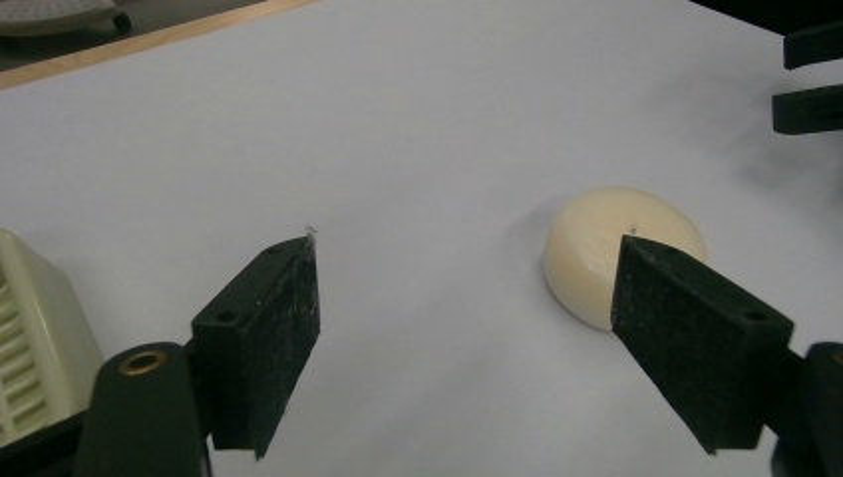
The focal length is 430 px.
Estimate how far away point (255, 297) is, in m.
0.073
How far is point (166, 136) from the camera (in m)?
0.267
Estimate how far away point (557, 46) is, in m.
0.356
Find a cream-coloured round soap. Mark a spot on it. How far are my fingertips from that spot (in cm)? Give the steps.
Where the fingertips would meet: pixel (460, 263), depth ≈ 11.2 cm
Cream-coloured round soap: pixel (613, 213), depth ≈ 18.8 cm
Forward = object depth - fingertip depth = 18.8 - 11.2 = 7.6 cm
Right of the fingertips ≈ 7.4 cm
Down from the fingertips ≈ -1.7 cm
Total distance = sqrt(forward^2 + right^2 + down^2) = sqrt(7.6^2 + 7.4^2 + (-1.7)^2) = 10.7 cm
